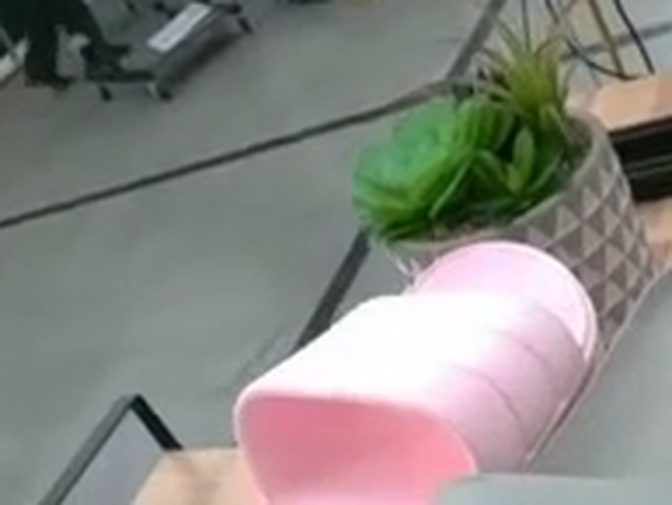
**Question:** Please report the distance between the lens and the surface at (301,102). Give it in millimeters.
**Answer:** 3682 mm

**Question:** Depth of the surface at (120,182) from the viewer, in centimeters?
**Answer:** 392.0 cm

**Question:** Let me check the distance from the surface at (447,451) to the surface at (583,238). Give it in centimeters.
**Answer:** 21.9 cm

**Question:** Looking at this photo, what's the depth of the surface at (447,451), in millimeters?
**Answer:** 376 mm

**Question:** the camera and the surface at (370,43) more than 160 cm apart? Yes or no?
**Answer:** Yes

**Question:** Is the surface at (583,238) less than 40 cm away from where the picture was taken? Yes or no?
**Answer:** No

